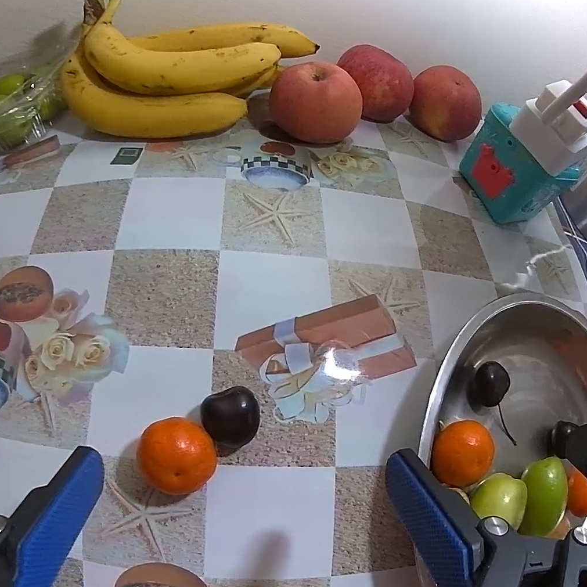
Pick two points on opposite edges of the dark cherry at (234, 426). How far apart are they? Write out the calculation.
Real size ≈ 2.8 cm
Edge pixels: (222, 391), (242, 446)
Size in the image = √((242 − 222)² + (446 − 391)²) = 59 px
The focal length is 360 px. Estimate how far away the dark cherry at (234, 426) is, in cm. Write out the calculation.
Distance from the camera = focal length × real size ÷ size in the image = 360 × 2.8 ÷ 59 = 17.1 cm
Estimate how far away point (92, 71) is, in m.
0.208
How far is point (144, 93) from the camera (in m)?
0.214
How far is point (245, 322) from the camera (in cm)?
19.4
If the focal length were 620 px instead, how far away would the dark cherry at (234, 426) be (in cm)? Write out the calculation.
Distance from the camera = focal length × real size ÷ size in the image = 620 × 2.8 ÷ 59 = 29.4 cm
